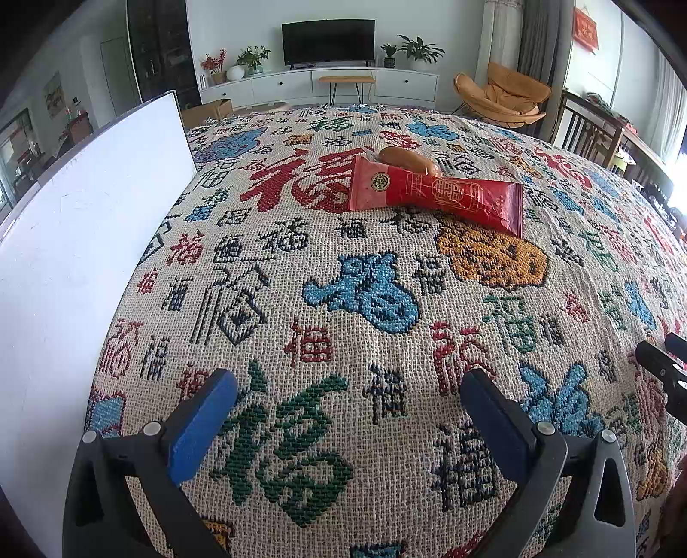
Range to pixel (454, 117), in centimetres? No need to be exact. About 34 cm from the camera.
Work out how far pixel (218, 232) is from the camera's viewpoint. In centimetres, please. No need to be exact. Around 16 cm.
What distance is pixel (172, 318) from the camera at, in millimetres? Somewhere near 124 mm.
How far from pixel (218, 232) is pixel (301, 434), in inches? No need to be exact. Around 5 in, point to point.
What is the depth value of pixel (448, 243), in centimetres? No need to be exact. Roughly 16 cm.
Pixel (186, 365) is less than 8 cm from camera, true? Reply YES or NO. NO
